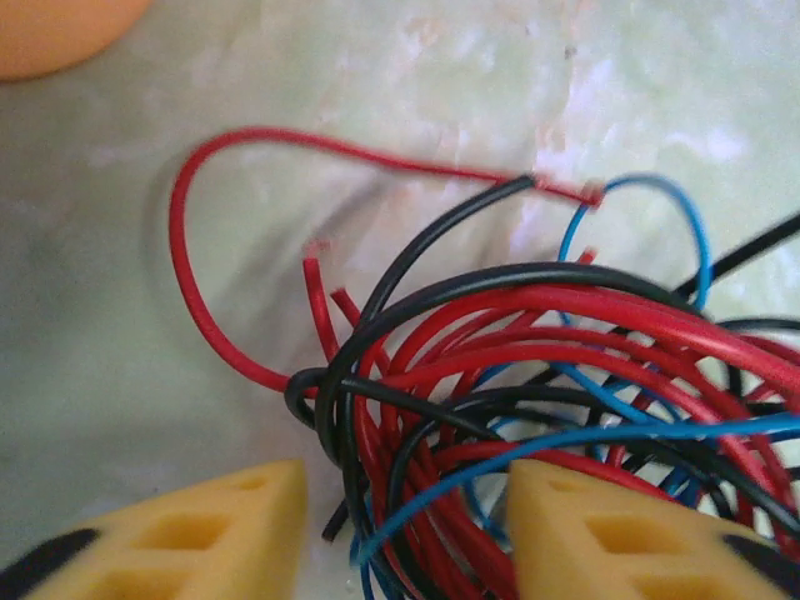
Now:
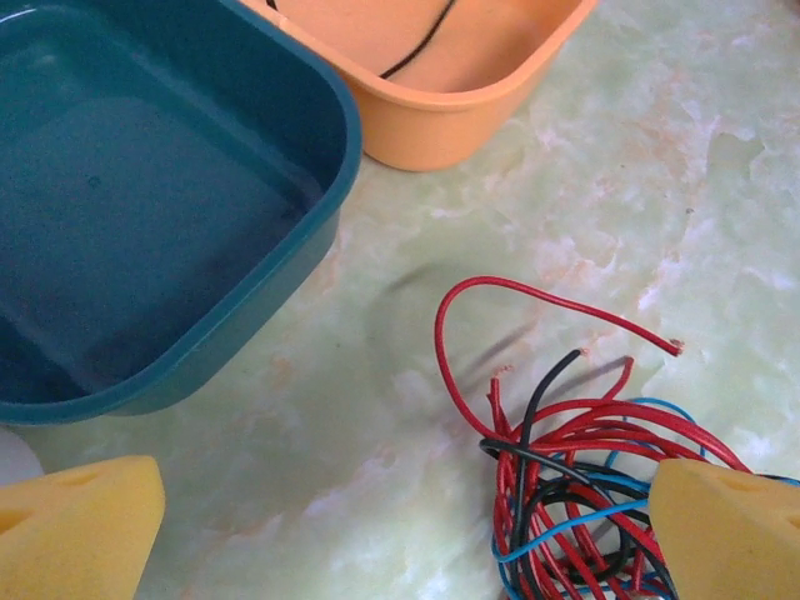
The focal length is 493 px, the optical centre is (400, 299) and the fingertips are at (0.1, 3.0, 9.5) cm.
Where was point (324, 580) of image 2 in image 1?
out of view
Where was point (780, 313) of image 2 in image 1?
[727, 202]
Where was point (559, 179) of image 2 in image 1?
[334, 35]
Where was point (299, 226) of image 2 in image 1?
out of view
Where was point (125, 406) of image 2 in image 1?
out of view
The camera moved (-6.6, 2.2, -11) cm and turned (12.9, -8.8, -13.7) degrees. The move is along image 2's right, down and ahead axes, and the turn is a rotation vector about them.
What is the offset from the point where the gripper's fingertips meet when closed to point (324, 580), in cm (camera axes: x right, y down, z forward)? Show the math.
Same point in image 1: out of view, so can't triangulate
Depth ≈ 18.3 cm
Right of the camera = (x − centre x) × depth ÷ focal length = (324 − 400) × 18.3 ÷ 493 = -2.8 cm
Down from the camera = (y − centre y) × depth ÷ focal length = (580 − 299) × 18.3 ÷ 493 = 10.4 cm
Offset = (right, down, depth) − fingertips = (-2.8, 10.4, 18.3) − (0.1, 3.0, 9.5) = (-2.9, 7.4, 8.8) cm
Between the fingers? no
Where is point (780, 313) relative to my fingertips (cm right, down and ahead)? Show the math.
Same point in image 1: (727, 202)
Lens distortion: small
Corrected for the turn = (727, 202) rotated by (-12.9, 8.8, 13.7) degrees = (851, 408)
Parallax in y = 408 − 313 = 95 px
Pixels from centre = 408 − 299 = 109 px
Depth = (focal length × move down − pixels from centre × move ahead) ÷ parallax = (493 × 2.2 − 109 × (-11)) ÷ 95 = (1084.6 − (-1199)) ÷ 95 = 2283.6 ÷ 95 = 24.0 cm
Right of the camera ≈ 18.8 cm
Down from the camera ≈ 0.7 cm
Offset = (right, down, depth) − fingertips = (18.8, 0.7, 24.0) − (0.1, 3.0, 9.5) = (18.7, -2.3, 14.5) cm
Between the fingers? no
